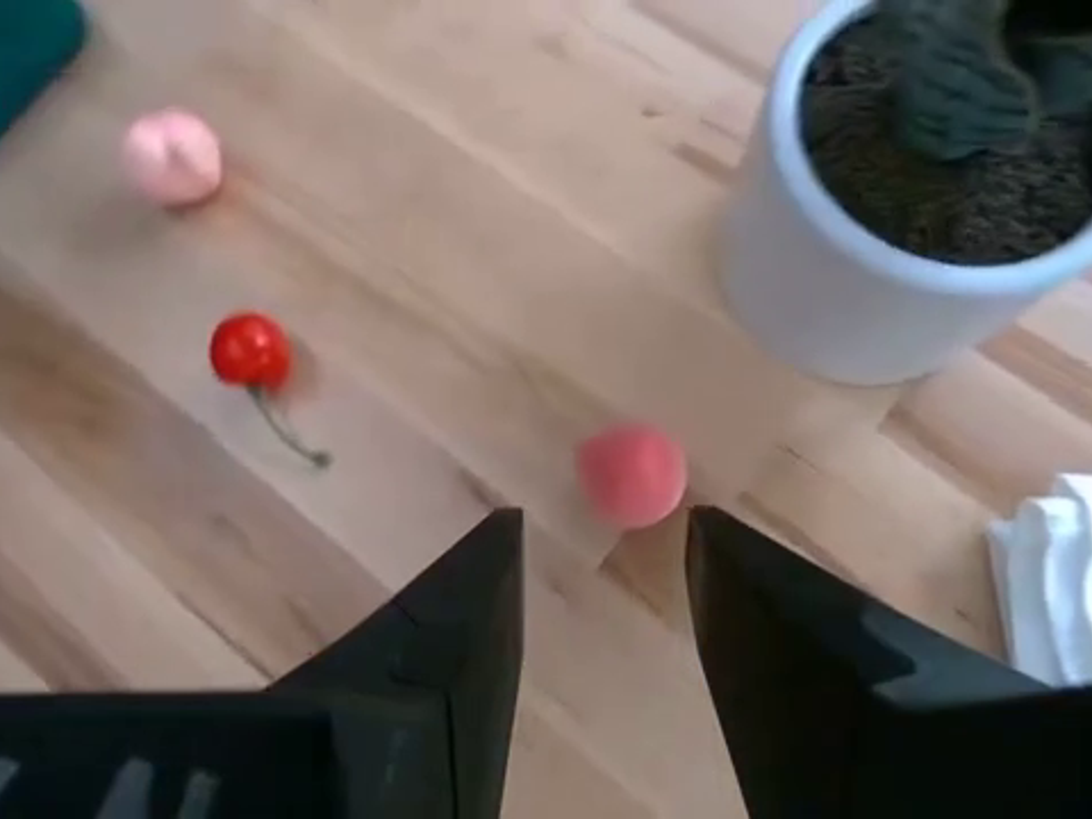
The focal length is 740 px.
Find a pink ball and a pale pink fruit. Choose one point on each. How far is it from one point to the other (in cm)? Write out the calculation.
Pink ball: pixel (631, 474), depth ≈ 20.8 cm
Pale pink fruit: pixel (174, 155), depth ≈ 24.6 cm
Difference across the image ≈ 18.1 cm
Depth difference = 24.6 - 20.8 = 3.8 cm
Straight-line distance = √(difference across the image² + depth difference²) = √(18.1² + 3.8²) = 18.5 cm
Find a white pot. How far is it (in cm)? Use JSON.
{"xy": [940, 217], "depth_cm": 18.0}
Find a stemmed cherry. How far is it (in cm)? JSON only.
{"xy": [249, 353], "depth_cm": 23.2}
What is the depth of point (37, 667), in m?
0.224
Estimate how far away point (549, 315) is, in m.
0.252
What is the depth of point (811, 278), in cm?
19.3
